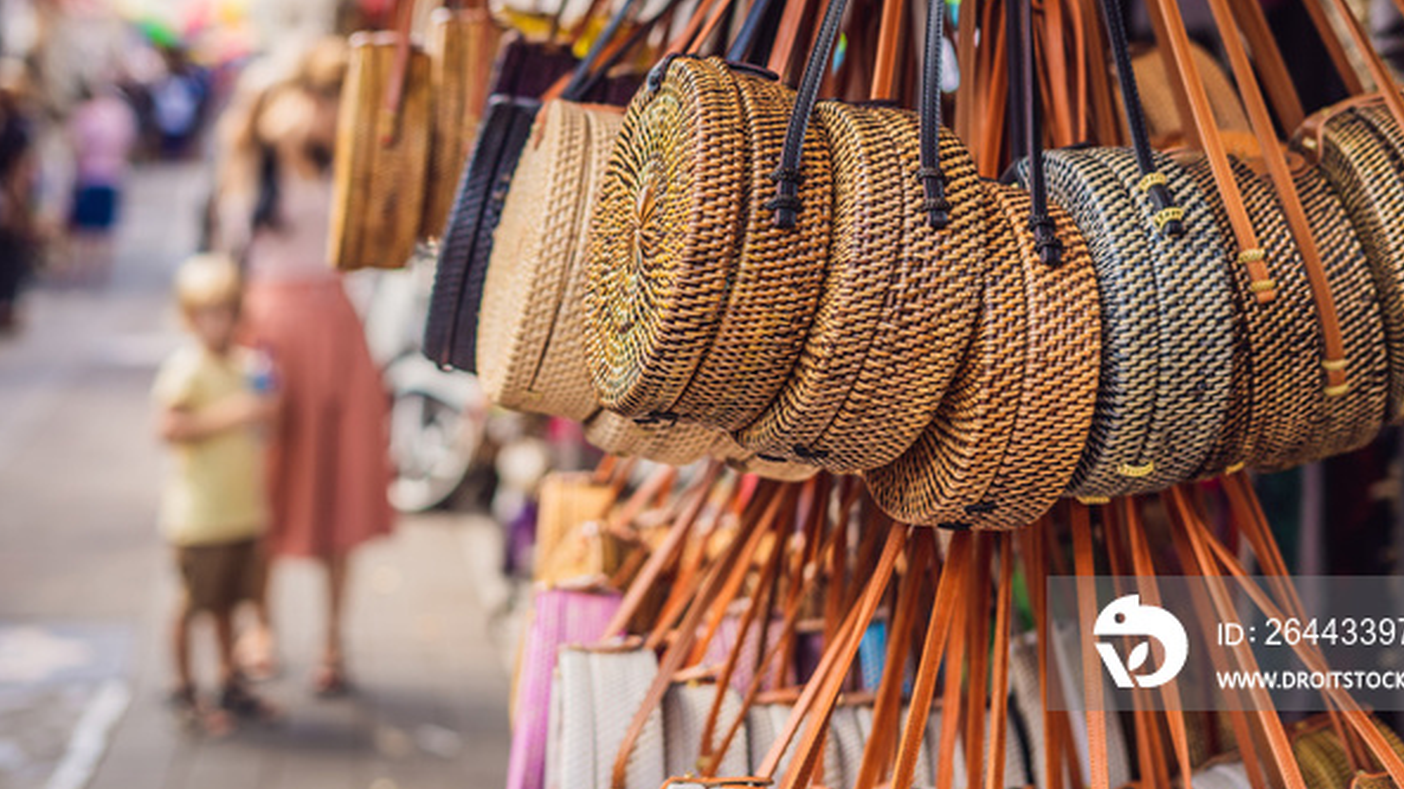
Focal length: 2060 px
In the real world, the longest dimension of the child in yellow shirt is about 1.13 m.
